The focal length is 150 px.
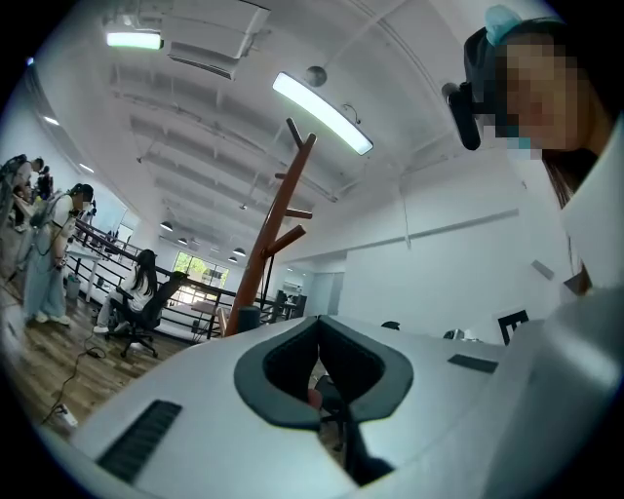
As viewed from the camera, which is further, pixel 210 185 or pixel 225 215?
pixel 225 215

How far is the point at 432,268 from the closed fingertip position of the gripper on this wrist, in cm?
172.3

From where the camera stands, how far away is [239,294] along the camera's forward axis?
216mm

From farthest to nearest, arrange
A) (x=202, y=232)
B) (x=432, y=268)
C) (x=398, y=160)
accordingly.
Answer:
1. (x=202, y=232)
2. (x=398, y=160)
3. (x=432, y=268)

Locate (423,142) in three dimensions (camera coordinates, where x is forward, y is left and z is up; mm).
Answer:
(1371, -1406, 1340)

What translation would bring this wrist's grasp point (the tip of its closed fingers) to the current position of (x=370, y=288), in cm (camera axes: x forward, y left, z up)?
(168.8, -74.1, -48.4)

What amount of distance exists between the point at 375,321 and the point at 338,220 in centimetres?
180.3

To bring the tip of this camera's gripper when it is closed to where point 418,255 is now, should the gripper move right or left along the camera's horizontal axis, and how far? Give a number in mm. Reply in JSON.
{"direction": "right", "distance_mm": 1178}

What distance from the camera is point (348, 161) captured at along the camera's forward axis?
212.0cm

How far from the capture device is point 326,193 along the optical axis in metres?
2.81

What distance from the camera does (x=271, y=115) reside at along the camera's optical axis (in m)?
1.59

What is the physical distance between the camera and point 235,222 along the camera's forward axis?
4590 mm

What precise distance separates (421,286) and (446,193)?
44.00 inches

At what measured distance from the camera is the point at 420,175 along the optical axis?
1.64m

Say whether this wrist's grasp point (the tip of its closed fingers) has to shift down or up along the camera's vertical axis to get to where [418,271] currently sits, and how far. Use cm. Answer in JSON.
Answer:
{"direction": "down", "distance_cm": 20.8}

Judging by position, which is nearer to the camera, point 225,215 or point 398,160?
point 398,160

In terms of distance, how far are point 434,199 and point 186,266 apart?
754.6 centimetres

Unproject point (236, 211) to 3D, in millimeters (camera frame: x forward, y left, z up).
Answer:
(4110, 2333, 1118)

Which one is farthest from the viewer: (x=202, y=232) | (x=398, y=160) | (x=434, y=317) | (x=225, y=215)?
(x=202, y=232)

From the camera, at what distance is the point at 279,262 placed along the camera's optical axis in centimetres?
407.2

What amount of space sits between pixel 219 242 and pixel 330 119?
5932mm

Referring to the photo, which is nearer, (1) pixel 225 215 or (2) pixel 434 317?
(2) pixel 434 317

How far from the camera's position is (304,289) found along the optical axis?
15.092 ft

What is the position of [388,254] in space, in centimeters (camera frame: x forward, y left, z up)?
(175.4, -96.0, -9.2)

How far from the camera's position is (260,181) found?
3.01 metres

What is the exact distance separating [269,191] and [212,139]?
5.314 ft

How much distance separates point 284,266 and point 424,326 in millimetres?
3634
